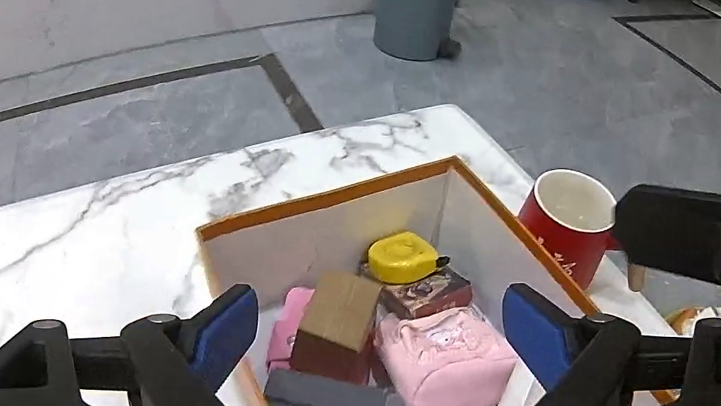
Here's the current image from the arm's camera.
[request] Two claims: the red mug is to the left of the brown cardboard block located at <341, 311>, or the red mug is to the right of the brown cardboard block located at <341, 311>, from the camera's view. Which direction appears in the true claim: left or right?
[reply] right
[request] After rotating the image a quarter turn to the left, would the brown cardboard block located at <341, 311> sit above or below the red mug?
[reply] below
